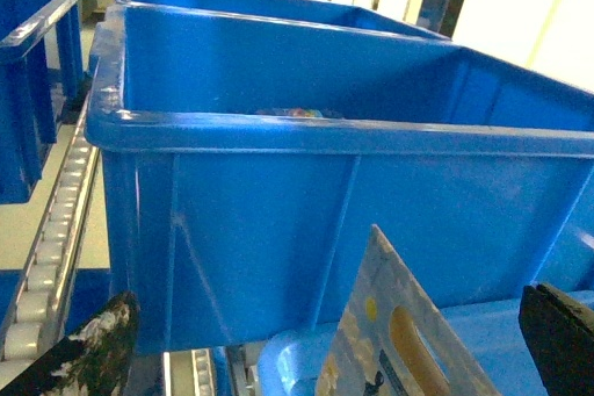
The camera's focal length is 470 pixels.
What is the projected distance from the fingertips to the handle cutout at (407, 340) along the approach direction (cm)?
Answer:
6 centimeters
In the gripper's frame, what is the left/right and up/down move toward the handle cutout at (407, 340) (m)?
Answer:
right 0.04 meters, down 0.07 meters
